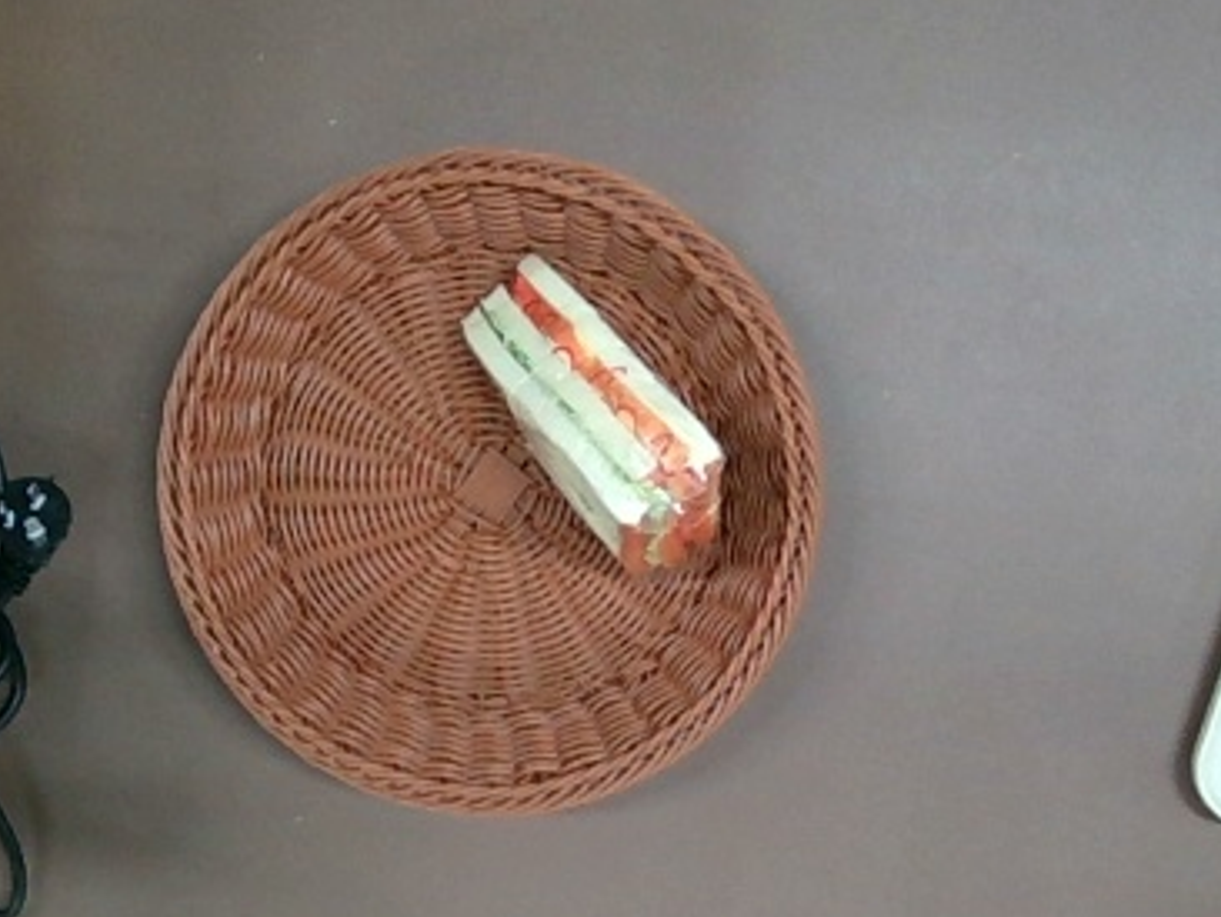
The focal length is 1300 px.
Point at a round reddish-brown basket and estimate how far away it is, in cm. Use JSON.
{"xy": [401, 598], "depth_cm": 61.0}
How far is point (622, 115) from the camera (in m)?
0.584
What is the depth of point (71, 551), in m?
0.621
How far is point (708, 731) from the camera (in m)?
0.587
